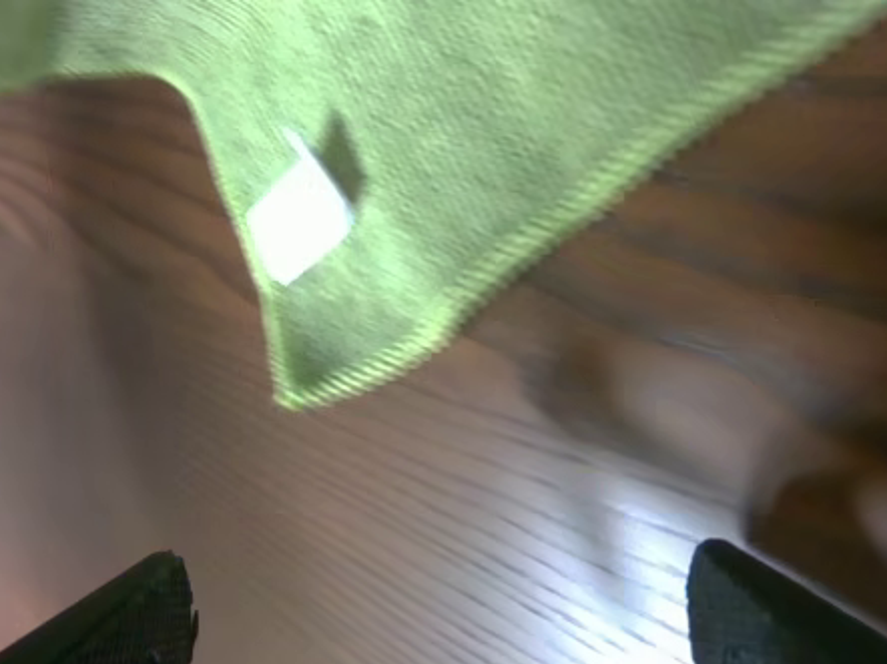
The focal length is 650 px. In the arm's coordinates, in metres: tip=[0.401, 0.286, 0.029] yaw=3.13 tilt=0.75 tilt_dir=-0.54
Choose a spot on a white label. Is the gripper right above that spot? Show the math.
White label: at (300, 219)
Spot straight below the gripper: (554, 528)
Error right in the picture ≈ -0.069 m
Error up in the picture ≈ 0.063 m
Picture right, in the arm's axes = (cos(yaw), sin(yaw)) = (cos(3.13), sin(3.13)) = (-1.000, 0.012)
Picture up, in the arm's axes = (-sin(yaw), cos(yaw)) = (-0.012, -1.000)
Move = error right · picture right + error up · picture up = -0.069 · (-1.000, 0.012) + 0.063 · (-0.012, -1.000) = (0.068, -0.064) m
New position = tip + move = (0.401, 0.286) + (0.068, -0.064) = (0.469, 0.222) m
Length of the move = √(0.068² + (-0.064)²) = 0.093 m
Lined up (within 0.02 m)? 0.093 ≥ 0.02, so no
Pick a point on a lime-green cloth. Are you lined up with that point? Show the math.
Lime-green cloth: at (508, 107)
Spot straight below the gripper: (554, 528)
Error right in the picture ≈ -0.009 m
Error up in the picture ≈ 0.080 m
Picture right, in the arm's axes = (cos(yaw), sin(yaw)) = (cos(3.13), sin(3.13)) = (-1.000, 0.012)
Picture up, in the arm's axes = (-sin(yaw), cos(yaw)) = (-0.012, -1.000)
Move = error right · picture right + error up · picture up = -0.009 · (-1.000, 0.012) + 0.080 · (-0.012, -1.000) = (0.008, -0.080) m
New position = tip + move = (0.401, 0.286) + (0.008, -0.080) = (0.409, 0.206) m
Length of the move = √(0.008² + (-0.080)²) = 0.080 m
Lined up (within 0.02 m)? 0.080 ≥ 0.02, so no
